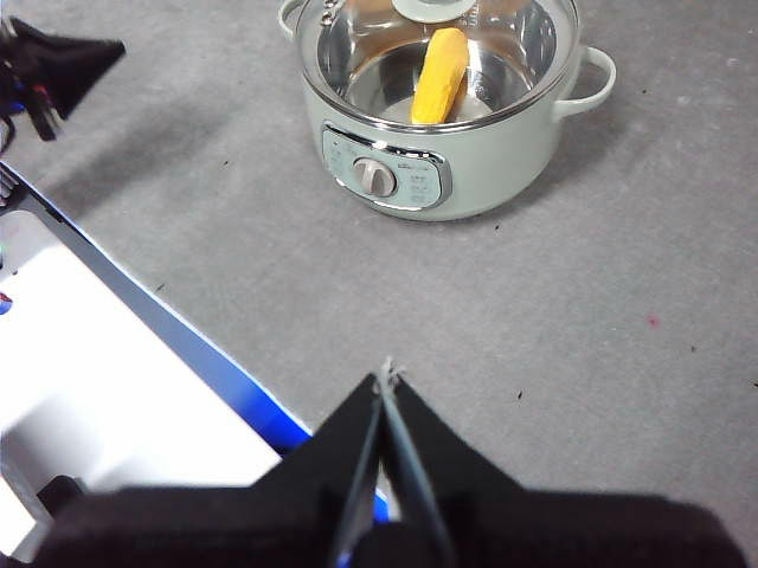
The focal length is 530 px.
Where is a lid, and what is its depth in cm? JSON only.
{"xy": [354, 49], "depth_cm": 49.7}
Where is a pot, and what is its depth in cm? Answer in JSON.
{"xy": [432, 154], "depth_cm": 40.0}
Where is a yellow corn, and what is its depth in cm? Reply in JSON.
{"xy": [439, 76], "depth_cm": 49.2}
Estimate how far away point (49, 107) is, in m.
0.492
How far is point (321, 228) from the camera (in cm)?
52.1
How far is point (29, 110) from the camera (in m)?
0.482
